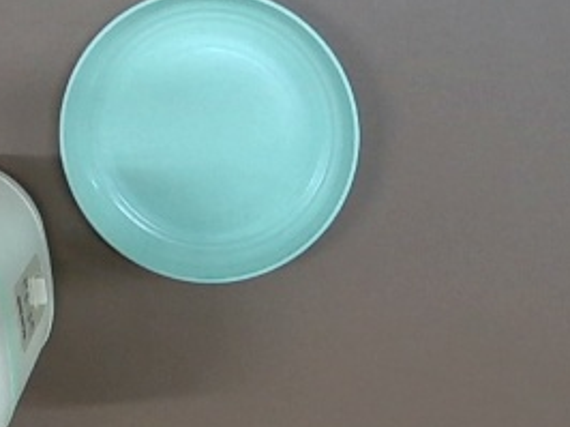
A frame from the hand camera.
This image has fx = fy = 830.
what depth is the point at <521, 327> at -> That's 0.624 m.
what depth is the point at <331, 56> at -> That's 0.542 m.
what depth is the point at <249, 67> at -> That's 0.557 m.
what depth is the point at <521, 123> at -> That's 0.581 m.
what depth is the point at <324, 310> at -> That's 0.614 m.
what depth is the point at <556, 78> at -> That's 0.573 m.
